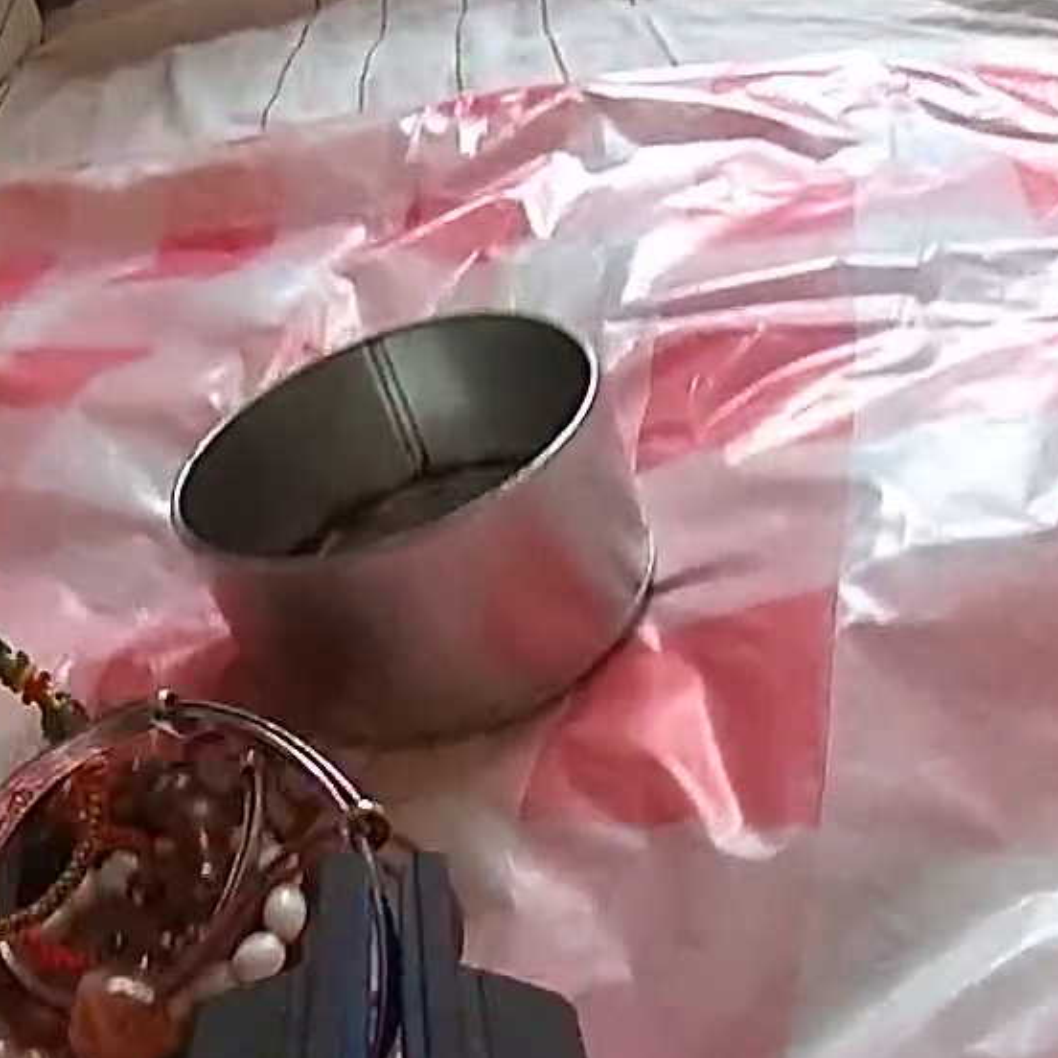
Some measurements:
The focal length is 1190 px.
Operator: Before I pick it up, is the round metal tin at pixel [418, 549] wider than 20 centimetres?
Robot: No
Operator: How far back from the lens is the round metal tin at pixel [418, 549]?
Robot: ~22.0 centimetres
